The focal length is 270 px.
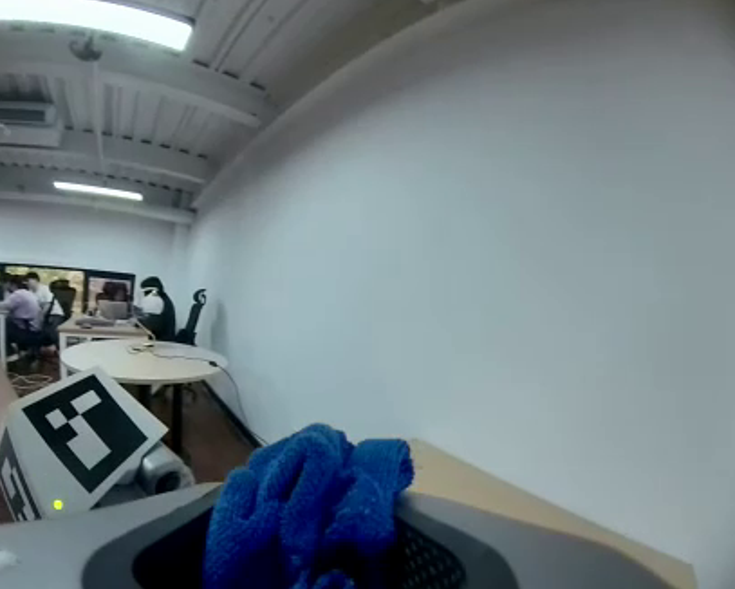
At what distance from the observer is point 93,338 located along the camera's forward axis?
1424mm

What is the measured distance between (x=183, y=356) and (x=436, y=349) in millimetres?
1333

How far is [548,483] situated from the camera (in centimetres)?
62.2

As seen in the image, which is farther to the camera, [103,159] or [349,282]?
[103,159]

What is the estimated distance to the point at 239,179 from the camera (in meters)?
2.40

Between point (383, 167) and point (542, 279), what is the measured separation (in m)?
0.80

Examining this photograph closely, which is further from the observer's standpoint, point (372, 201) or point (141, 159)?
point (141, 159)

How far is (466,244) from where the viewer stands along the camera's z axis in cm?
93.3

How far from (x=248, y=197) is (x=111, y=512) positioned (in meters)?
2.51

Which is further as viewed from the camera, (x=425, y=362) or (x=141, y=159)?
(x=141, y=159)

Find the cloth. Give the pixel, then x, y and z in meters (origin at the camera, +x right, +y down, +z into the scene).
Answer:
(297, 548), at (-0.017, 0.072, 0.056)

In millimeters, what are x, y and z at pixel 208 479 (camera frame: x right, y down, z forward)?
(-901, 1060, 1166)

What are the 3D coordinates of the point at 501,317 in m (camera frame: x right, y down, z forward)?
(0.409, 0.057, 0.827)

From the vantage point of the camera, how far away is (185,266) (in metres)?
3.49

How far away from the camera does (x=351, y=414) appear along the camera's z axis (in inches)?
45.32

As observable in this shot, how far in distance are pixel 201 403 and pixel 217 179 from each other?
8.119 feet

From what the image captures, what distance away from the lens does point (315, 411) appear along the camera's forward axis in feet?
4.32

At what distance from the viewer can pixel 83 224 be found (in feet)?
9.31
